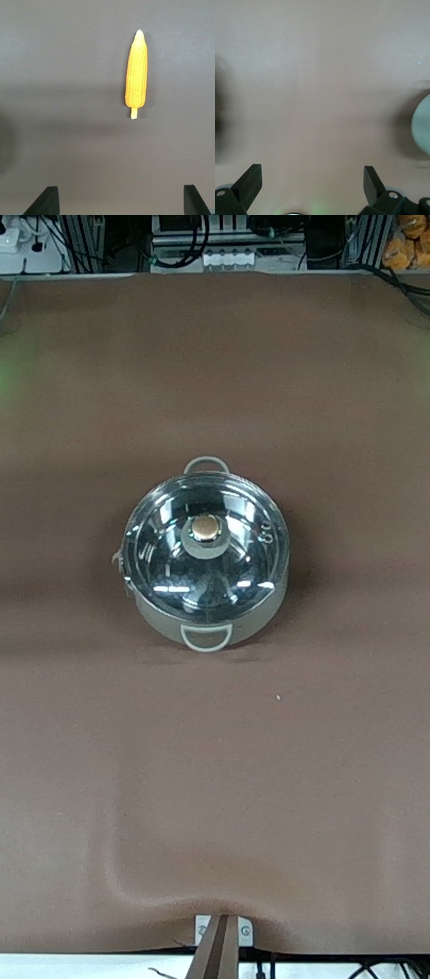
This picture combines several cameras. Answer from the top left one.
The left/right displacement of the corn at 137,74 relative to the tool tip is 0.018 metres to the right.
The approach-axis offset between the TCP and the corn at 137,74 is 0.341 metres.
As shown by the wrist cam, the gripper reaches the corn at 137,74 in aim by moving up.
